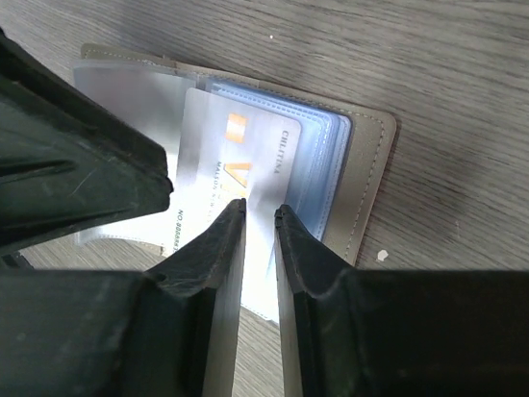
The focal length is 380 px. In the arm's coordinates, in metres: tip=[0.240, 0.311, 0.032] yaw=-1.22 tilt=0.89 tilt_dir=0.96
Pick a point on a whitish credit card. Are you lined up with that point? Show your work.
Whitish credit card: at (238, 147)
Spot straight below the gripper: (265, 208)
Error right in the picture ~ -0.011 m
Error up in the picture ~ 0.024 m
Picture right, in the arm's axes = (cos(yaw), sin(yaw)) = (cos(-1.22), sin(-1.22)) = (0.344, -0.939)
Picture up, in the arm's axes = (-sin(yaw), cos(yaw)) = (0.939, 0.344)
Move = error right * picture right + error up * picture up = -0.011 * (0.344, -0.939) + 0.024 * (0.939, 0.344) = (0.019, 0.019) m
Target = tip + move = (0.240, 0.311) + (0.019, 0.019) = (0.259, 0.330) m
Distance to move = sqrt(0.019**2 + 0.019**2) = 0.027 m
Lined up (within 0.02 m)? 0.027 >= 0.02, so no
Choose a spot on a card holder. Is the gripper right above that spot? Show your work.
Card holder: at (374, 127)
Spot straight below the gripper: (265, 208)
Error right in the picture ~ 0.039 m
Error up in the picture ~ 0.035 m
Picture right, in the arm's axes = (cos(yaw), sin(yaw)) = (cos(-1.22), sin(-1.22)) = (0.344, -0.939)
Picture up, in the arm's axes = (-sin(yaw), cos(yaw)) = (0.939, 0.344)
Move = error right * picture right + error up * picture up = 0.039 * (0.344, -0.939) + 0.035 * (0.939, 0.344) = (0.046, -0.025) m
Target = tip + move = (0.240, 0.311) + (0.046, -0.025) = (0.286, 0.286) m
Distance to move = sqrt(0.046**2 + (-0.025)**2) = 0.052 m
Lined up (within 0.02 m)? 0.052 >= 0.02, so no
